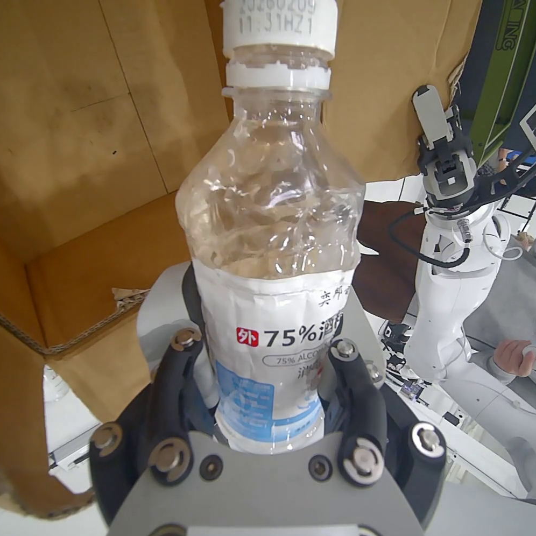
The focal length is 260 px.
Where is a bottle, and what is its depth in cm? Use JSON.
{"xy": [269, 210], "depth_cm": 7.5}
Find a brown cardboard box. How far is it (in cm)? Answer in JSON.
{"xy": [73, 115], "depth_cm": 23.0}
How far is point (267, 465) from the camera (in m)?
0.057
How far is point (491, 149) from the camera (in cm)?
86.3
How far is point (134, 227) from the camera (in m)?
0.273
